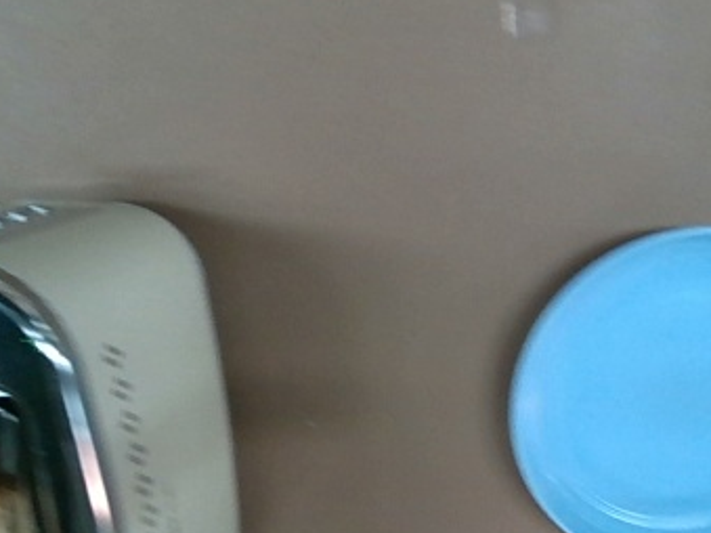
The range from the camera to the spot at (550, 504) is 0.438 m.
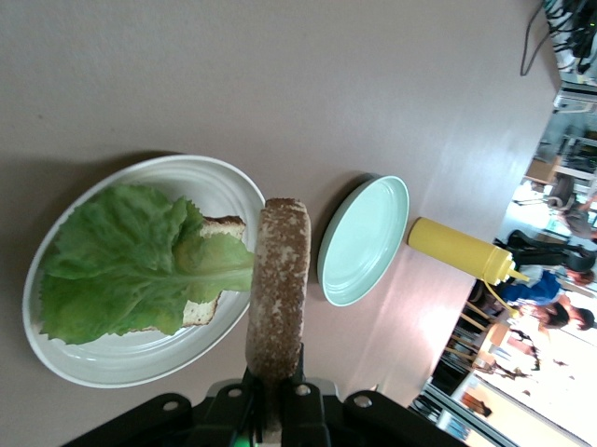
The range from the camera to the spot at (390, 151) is 0.504 m.
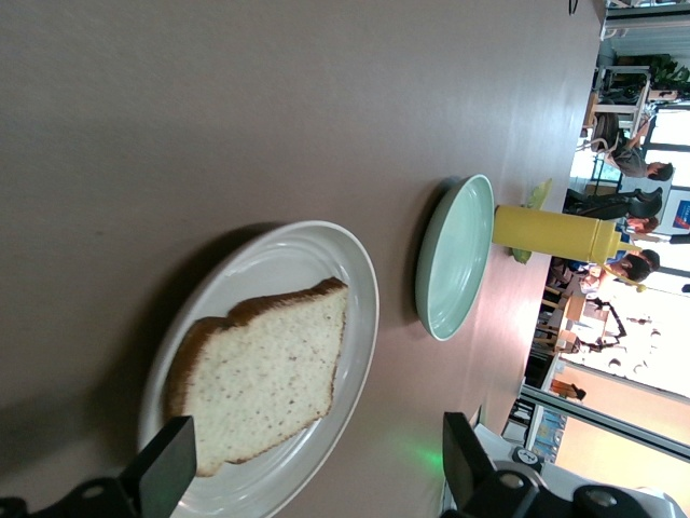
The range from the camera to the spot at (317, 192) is 0.281 m.
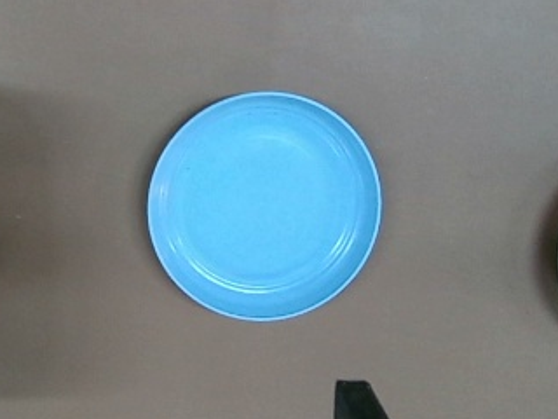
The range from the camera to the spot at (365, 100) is 0.595 m.
